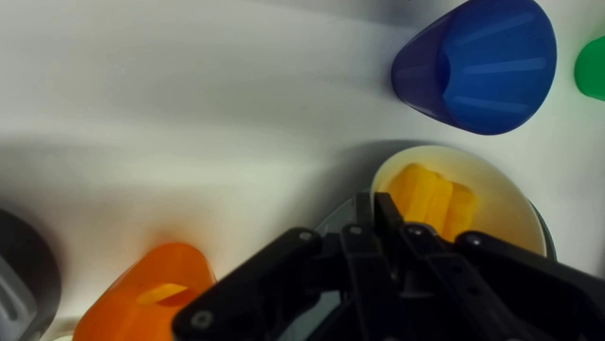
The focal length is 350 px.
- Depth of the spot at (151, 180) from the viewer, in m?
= 0.243
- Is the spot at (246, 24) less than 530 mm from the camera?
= yep
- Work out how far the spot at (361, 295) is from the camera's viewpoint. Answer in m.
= 0.086
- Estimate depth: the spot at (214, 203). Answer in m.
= 0.256
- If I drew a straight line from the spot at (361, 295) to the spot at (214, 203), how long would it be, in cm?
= 18.8
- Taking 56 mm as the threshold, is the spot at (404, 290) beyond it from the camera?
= yep
